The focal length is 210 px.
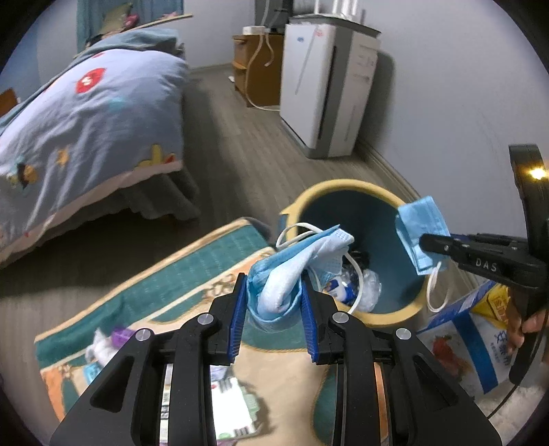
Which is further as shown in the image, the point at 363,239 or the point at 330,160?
the point at 330,160

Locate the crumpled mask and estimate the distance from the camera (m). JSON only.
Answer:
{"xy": [295, 264], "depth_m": 0.111}

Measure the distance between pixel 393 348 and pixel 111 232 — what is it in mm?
795

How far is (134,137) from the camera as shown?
0.889 ft

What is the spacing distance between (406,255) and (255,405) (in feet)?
1.154

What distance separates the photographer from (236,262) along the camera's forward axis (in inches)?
11.36

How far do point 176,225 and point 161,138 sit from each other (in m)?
0.361

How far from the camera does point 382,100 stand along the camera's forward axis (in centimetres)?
66.5

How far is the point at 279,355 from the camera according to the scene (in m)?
0.218

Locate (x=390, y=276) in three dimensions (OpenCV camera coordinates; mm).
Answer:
(247, 106, 394)

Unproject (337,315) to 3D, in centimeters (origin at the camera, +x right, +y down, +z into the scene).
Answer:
(2.5, 3.5, 7.6)

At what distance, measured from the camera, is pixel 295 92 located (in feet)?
2.529

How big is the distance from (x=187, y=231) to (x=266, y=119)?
819 mm

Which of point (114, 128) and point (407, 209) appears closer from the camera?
point (407, 209)

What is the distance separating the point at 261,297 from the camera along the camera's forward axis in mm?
104

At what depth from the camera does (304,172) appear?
79.9cm

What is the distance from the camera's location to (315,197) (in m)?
0.345

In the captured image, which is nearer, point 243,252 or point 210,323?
point 210,323

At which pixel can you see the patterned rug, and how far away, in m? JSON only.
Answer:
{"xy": [192, 274], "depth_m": 0.273}
